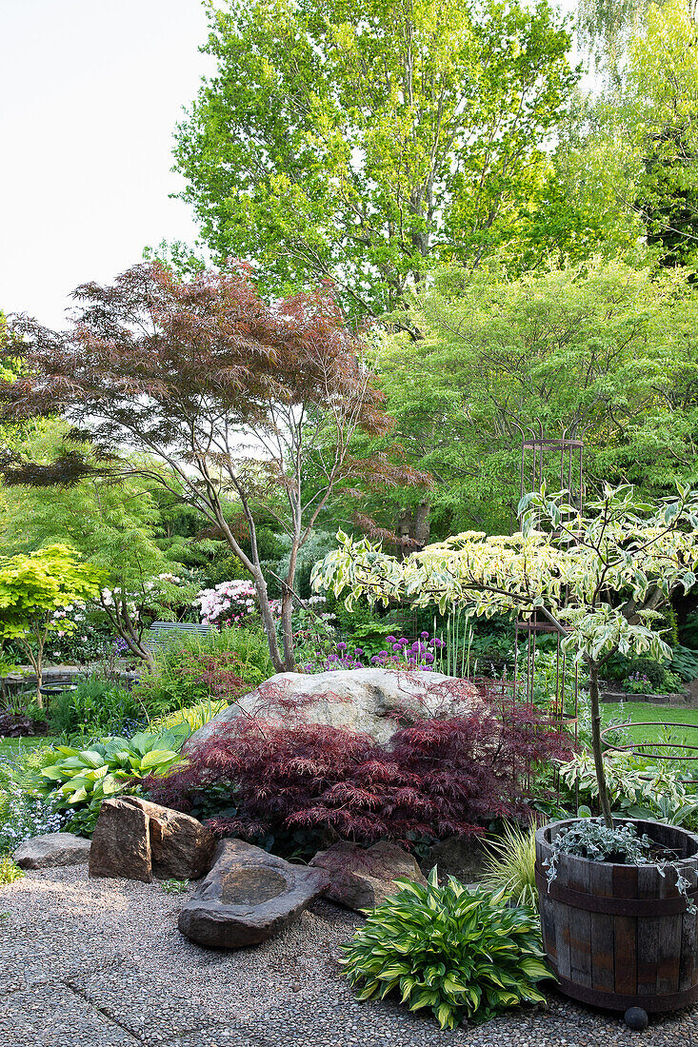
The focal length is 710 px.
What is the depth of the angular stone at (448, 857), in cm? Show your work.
Endpoints: (419, 864), (484, 863)
Actual size ≈ 35.2 cm
Apparent size = √((484 - 419)² + (864 - 863)²) = 65 px
Distance = focal length · actual size / apparent size = 710 · 35.2 / 65 = 384.5 cm
